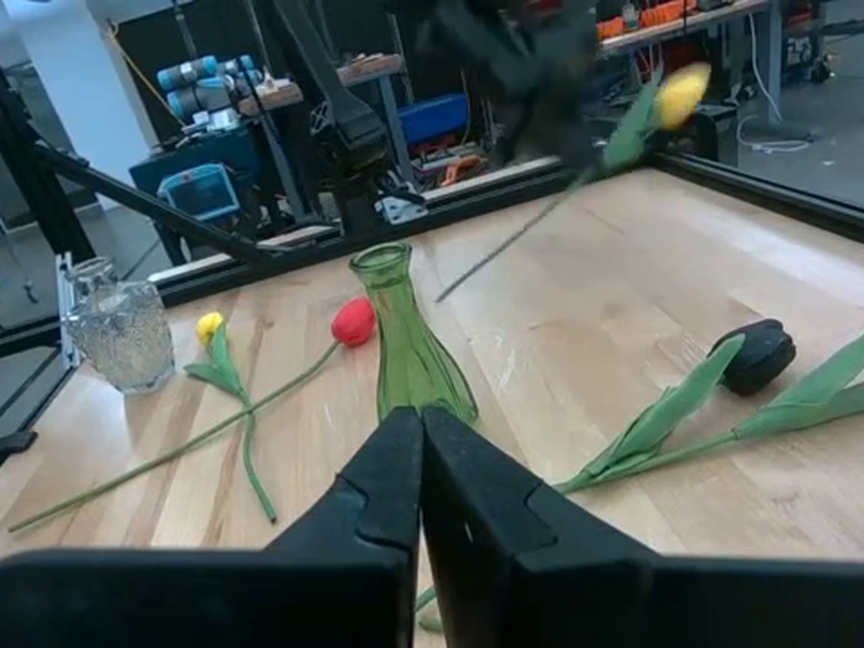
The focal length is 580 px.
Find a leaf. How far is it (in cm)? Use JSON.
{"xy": [683, 398], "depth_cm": 30.0}
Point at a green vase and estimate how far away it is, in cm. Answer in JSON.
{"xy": [420, 377], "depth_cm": 34.3}
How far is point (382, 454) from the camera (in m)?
0.082
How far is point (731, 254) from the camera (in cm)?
46.9
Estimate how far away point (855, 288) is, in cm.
38.2
